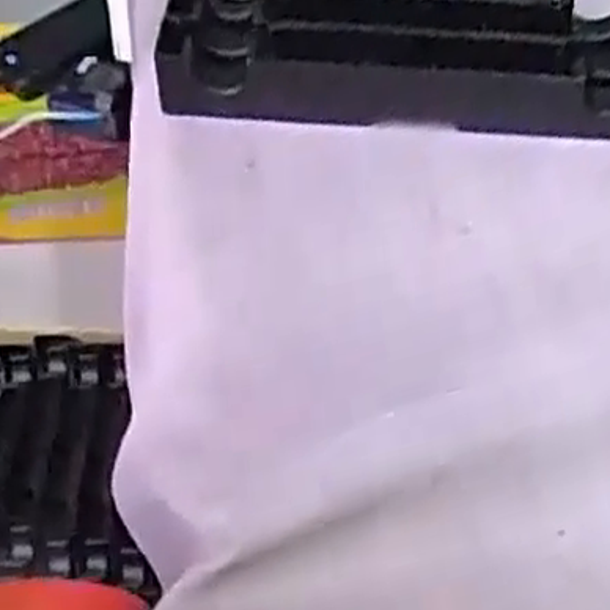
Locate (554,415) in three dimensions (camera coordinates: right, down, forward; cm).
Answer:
(7.7, 3.4, 34.5)

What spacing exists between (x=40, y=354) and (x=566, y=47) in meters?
0.484

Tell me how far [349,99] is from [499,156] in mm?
62

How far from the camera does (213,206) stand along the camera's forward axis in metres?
0.438

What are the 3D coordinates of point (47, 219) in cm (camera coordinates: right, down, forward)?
(-25.4, -8.4, 112.1)

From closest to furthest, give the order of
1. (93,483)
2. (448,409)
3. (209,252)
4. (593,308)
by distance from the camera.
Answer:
1. (448,409)
2. (593,308)
3. (209,252)
4. (93,483)

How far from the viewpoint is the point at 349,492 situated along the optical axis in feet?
1.053

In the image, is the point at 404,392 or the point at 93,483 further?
the point at 93,483

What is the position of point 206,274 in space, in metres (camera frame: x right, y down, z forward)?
(-0.037, -0.011, 0.421)

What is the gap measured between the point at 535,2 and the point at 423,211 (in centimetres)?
10.9

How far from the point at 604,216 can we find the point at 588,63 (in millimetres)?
66

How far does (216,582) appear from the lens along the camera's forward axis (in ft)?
1.010

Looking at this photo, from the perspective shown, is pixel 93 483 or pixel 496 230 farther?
pixel 93 483

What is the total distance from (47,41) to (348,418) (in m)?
0.865

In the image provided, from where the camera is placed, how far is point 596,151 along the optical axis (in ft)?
1.446

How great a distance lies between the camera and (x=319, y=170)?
1.398 feet

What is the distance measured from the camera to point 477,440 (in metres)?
0.337

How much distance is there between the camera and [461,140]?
0.445 meters

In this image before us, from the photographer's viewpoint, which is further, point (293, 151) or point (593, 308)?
point (293, 151)

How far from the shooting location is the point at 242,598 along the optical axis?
1.003ft

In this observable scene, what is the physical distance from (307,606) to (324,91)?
21.1 centimetres

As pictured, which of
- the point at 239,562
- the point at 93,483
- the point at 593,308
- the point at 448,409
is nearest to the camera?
the point at 239,562

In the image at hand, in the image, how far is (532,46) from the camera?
0.441m
